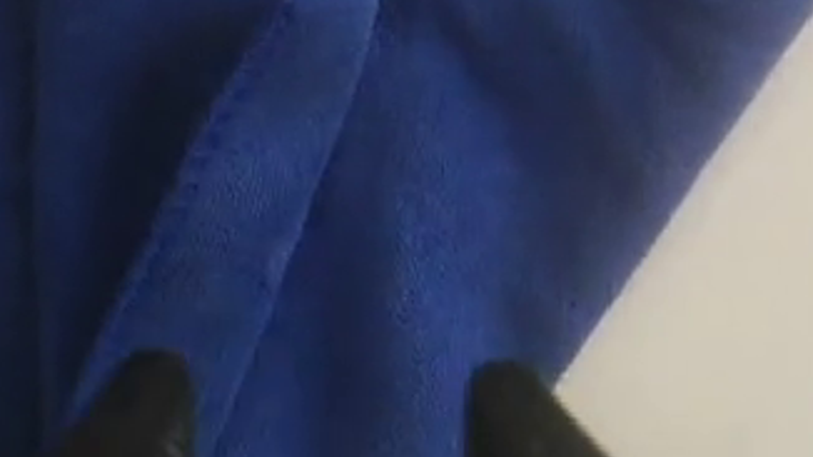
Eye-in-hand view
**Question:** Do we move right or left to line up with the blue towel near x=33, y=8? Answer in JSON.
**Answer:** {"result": "left"}

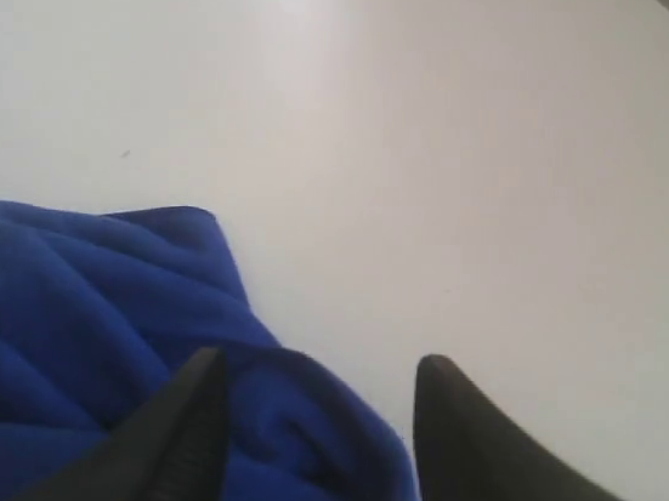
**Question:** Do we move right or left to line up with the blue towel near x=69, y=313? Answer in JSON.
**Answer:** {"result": "left"}

